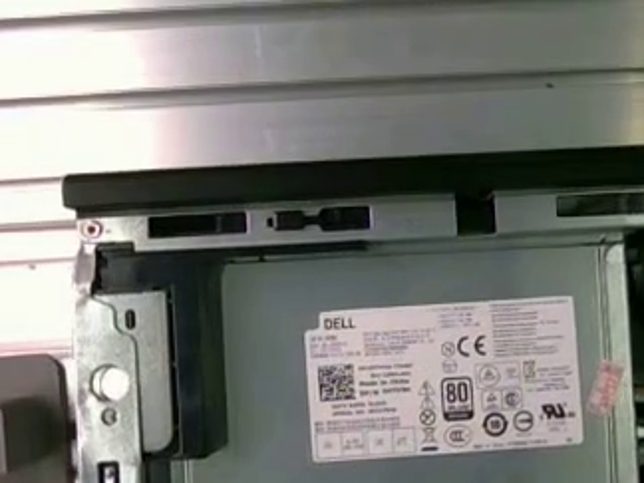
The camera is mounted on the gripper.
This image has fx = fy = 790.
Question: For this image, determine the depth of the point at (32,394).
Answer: approximately 37.8 centimeters

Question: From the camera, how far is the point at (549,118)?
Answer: approximately 38.2 centimeters

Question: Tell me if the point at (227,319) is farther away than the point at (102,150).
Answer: nope

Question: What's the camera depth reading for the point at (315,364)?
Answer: approximately 22.2 centimeters

